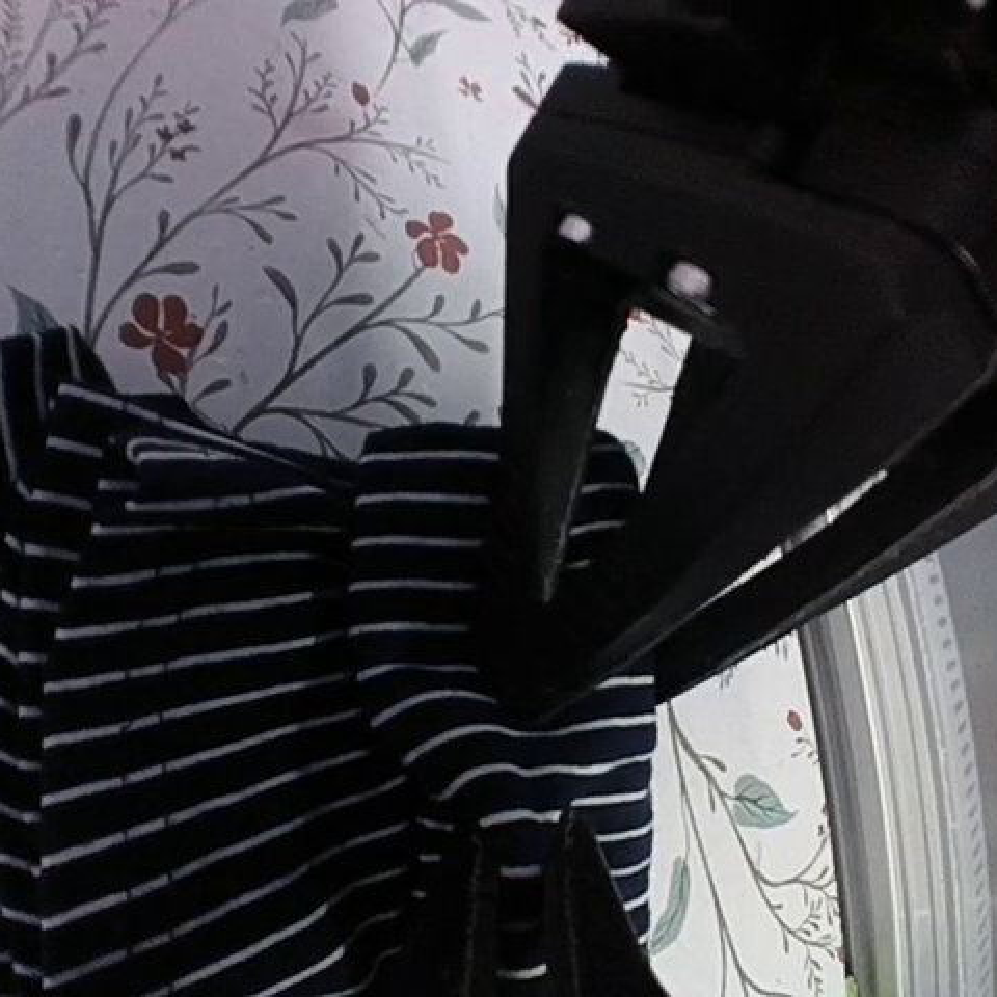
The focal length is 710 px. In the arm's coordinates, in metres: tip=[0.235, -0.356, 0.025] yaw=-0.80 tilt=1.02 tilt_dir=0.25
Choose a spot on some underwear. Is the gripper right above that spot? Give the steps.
Underwear: pixel (235, 686)
Where the gripper would land: (424, 831)
Offset right in the image ≈ -0.039 m
Offset up in the image ≈ 0.021 m
Image right, in the arm's axes = (cos(yaw), sin(yaw)) = (cos(-0.80), sin(-0.80)) = (0.697, -0.717)
Image up, in the arm's axes = (-sin(yaw), cos(yaw)) = (0.717, 0.697)
Move = offset right × image right + offset up × image up = -0.039 × (0.697, -0.717) + 0.021 × (0.717, 0.697) = (-0.012, 0.043) m
New position = tip + move = (0.235, -0.356) + (-0.012, 0.043) = (0.223, -0.313) m
Length of the move = √((-0.012)² + 0.043²) = 0.045 m
Lined up (within 0.02 m)? 0.045 ≥ 0.02, so no
